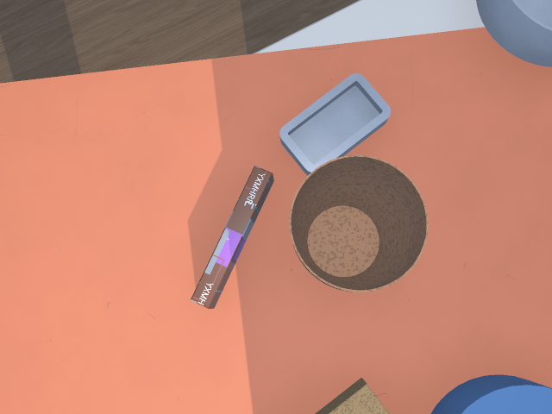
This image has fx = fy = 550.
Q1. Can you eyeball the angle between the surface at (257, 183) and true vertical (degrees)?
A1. 90 degrees

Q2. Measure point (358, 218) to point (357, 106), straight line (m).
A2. 0.09 meters

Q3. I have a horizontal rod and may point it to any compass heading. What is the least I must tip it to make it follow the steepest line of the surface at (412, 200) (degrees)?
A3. 88 degrees

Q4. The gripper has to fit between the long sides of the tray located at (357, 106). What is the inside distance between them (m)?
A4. 0.03 meters

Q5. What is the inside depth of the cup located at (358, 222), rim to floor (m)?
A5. 0.10 meters

